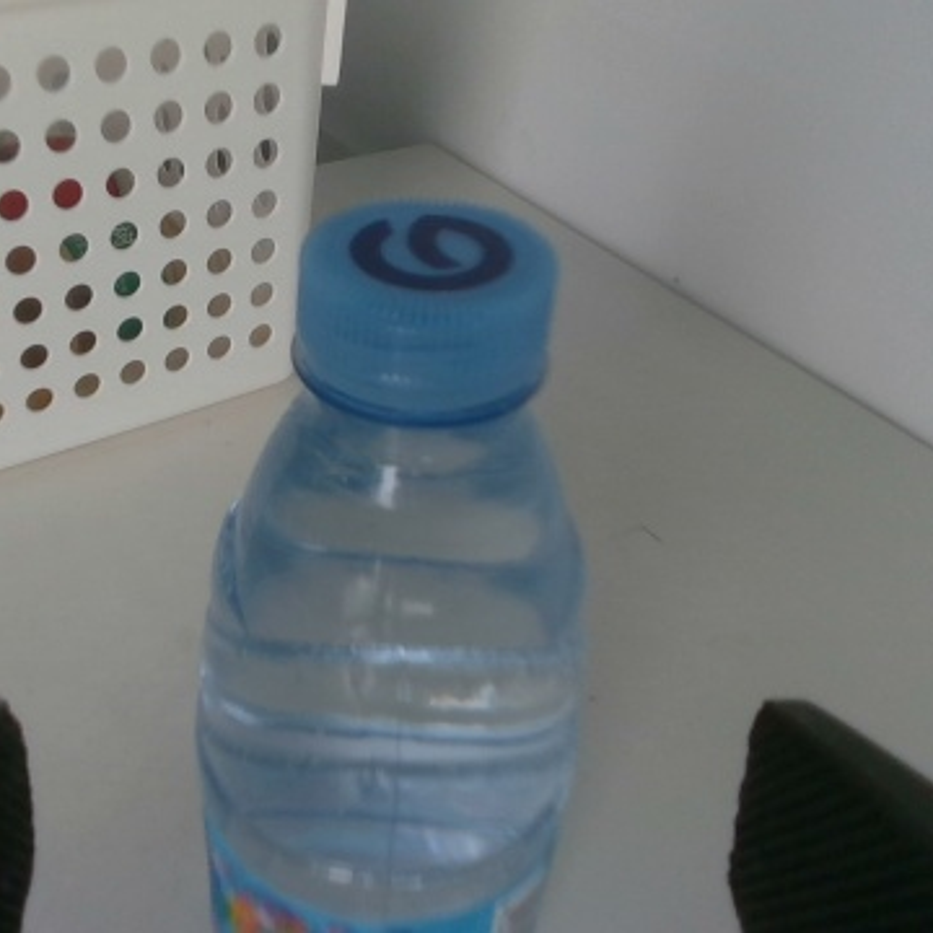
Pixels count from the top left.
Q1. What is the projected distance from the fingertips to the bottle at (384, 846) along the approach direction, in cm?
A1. 10.2 centimetres

